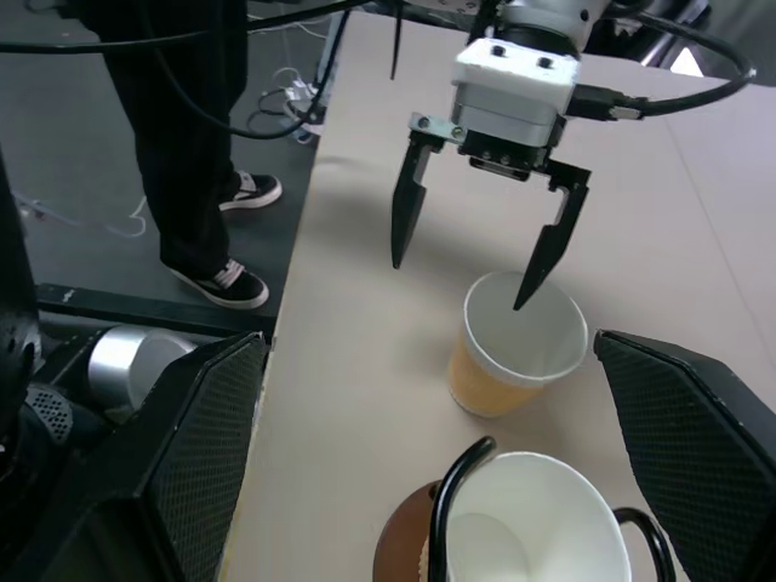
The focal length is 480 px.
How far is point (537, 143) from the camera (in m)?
0.201
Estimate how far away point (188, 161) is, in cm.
88.9
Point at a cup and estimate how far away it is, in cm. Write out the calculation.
Pixel: (507, 378)
Edges: (460, 335), (578, 363)
Size in pixels = √((578 − 460)² + (363 − 335)²) = 121 px
Physical size ≈ 6.6 cm
Depth = focal length × physical size / size in pixels = 480 × 6.6 / 121 = 26.2 cm
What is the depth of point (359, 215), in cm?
41.0
